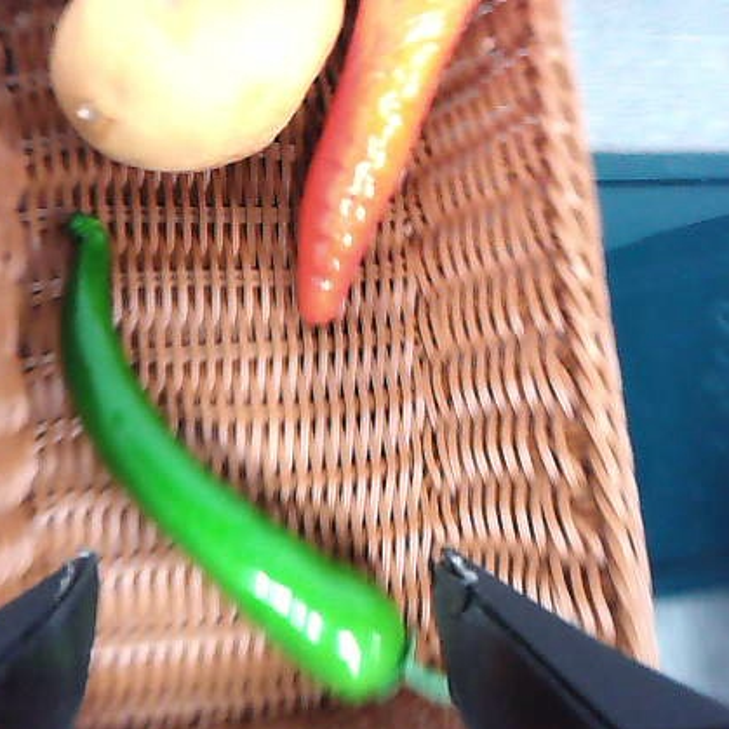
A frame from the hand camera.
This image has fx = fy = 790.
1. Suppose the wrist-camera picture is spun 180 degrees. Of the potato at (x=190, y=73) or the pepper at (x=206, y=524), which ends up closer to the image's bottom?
the potato
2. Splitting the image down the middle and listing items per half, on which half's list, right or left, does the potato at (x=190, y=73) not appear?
right
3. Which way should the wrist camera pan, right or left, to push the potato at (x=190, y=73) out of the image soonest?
right
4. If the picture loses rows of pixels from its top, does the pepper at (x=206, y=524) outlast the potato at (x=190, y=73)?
yes
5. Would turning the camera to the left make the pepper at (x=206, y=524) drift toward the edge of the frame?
no
